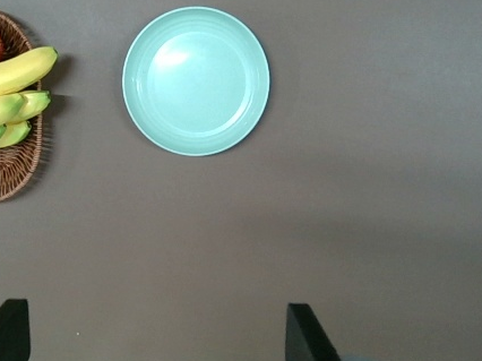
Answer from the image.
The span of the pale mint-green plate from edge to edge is 19.9 centimeters.
